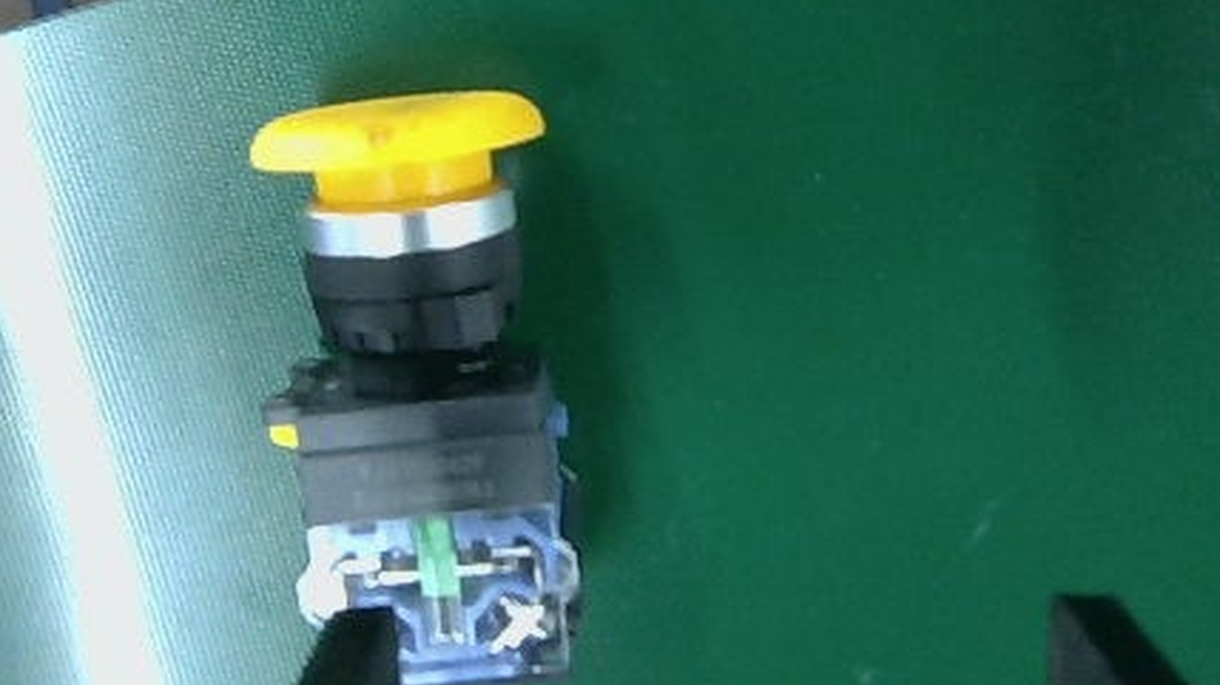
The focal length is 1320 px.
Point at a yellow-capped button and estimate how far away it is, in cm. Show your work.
Location: (382, 152)
Opposite edges: (254, 162), (521, 143)
Apparent size = √((521 − 254)² + (162 − 143)²) = 268 px
Real size ≈ 3.7 cm
Depth = focal length × real size ÷ apparent size = 1320 × 3.7 ÷ 268 = 18.2 cm
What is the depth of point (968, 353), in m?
0.202
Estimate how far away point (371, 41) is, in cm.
19.9
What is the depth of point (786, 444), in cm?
20.2
